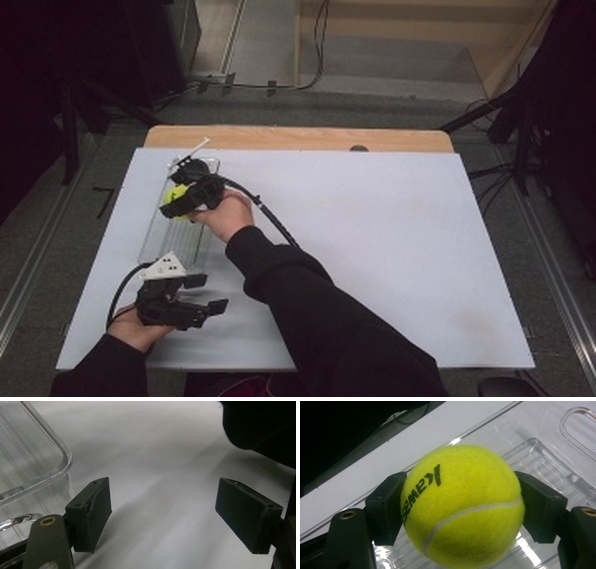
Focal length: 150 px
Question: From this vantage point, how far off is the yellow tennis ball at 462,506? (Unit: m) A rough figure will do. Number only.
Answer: 0.06

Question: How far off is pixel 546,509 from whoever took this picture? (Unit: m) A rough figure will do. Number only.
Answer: 0.07

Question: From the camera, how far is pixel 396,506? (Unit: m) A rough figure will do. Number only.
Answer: 0.08

